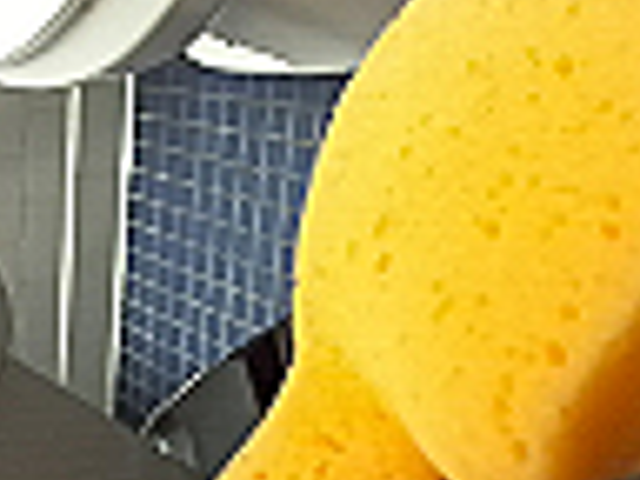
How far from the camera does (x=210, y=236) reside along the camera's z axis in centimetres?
104.0

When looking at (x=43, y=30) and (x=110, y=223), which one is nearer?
(x=43, y=30)

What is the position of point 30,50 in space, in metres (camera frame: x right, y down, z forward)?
(-0.229, -0.152, 0.493)

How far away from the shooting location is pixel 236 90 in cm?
96.5

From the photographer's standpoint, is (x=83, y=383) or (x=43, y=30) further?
(x=83, y=383)

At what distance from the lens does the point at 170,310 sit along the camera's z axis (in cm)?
114.0

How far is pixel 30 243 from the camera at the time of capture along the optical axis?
1.120 metres

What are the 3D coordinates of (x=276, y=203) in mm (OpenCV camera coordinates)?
(-64, -57, 920)

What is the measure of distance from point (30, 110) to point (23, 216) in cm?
18.8

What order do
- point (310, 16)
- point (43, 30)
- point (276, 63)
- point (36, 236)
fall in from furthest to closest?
point (36, 236) → point (276, 63) → point (310, 16) → point (43, 30)

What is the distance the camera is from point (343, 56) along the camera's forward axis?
73.8 centimetres

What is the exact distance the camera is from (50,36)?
47.5 cm

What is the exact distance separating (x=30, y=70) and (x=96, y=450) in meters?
0.369

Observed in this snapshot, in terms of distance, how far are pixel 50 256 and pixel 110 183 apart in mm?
175

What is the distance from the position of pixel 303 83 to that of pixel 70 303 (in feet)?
2.205

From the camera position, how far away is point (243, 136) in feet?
3.162

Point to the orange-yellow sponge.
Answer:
(583, 236)

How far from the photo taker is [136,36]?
1.553ft
